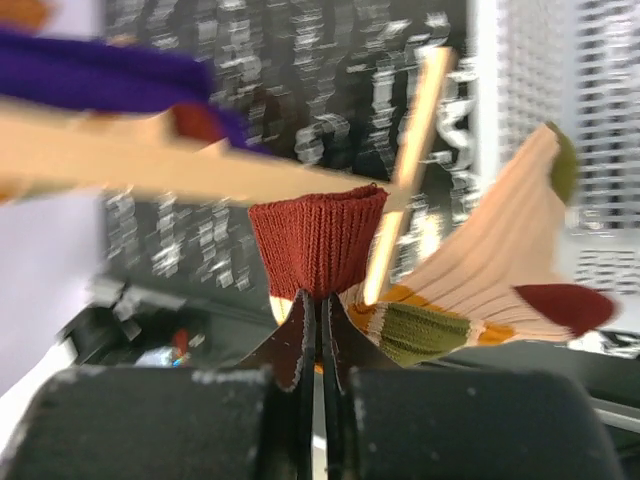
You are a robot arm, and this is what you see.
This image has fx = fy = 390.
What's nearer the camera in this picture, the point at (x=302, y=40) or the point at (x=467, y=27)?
the point at (x=467, y=27)

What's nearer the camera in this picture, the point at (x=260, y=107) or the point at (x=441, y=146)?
the point at (x=441, y=146)

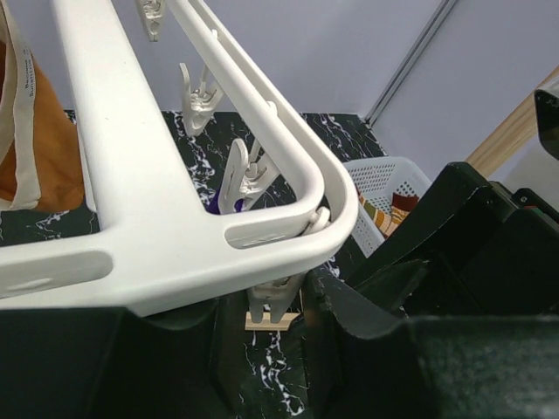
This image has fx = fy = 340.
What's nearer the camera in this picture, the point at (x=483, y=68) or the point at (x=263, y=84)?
the point at (x=263, y=84)

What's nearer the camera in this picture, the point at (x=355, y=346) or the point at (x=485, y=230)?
the point at (x=355, y=346)

